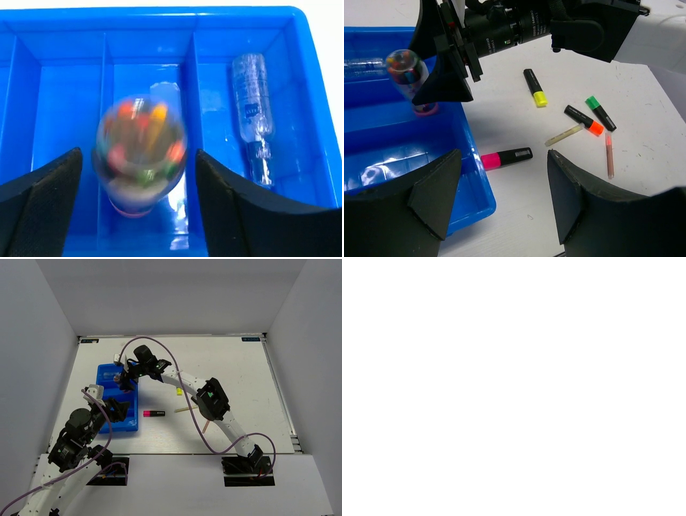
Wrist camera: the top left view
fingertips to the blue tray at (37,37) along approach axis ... 0.13 m
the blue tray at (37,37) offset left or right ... left 0.10 m
